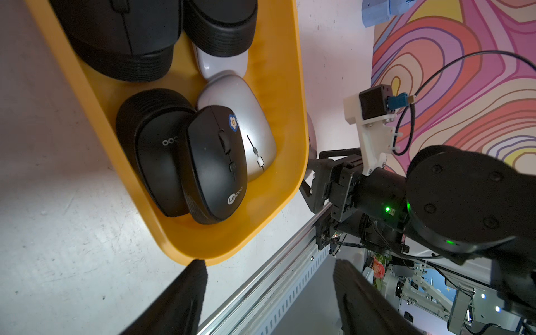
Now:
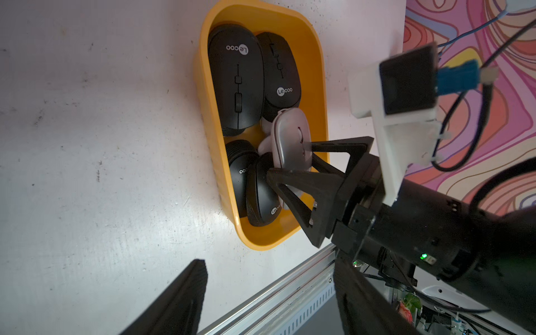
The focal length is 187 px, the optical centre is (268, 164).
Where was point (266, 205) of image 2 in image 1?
[219, 192]
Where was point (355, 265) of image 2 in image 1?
[336, 235]
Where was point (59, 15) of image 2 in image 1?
out of view
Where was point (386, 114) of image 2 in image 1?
moved
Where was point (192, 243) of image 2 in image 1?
[101, 268]
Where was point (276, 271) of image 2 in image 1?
[249, 267]
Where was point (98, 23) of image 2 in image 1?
out of view
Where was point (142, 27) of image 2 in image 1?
out of view
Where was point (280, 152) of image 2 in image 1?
moved
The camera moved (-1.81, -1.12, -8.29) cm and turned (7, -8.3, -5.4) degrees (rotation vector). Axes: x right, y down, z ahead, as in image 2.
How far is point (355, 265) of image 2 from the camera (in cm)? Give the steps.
Match in image 1: (336, 235)
Lens distortion: small, but non-square pixels can throw off triangulation
Estimated depth ≈ 53.1 cm
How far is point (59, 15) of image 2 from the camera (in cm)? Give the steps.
Match in image 1: out of view, so can't triangulate
Estimated depth ≈ 14.4 cm
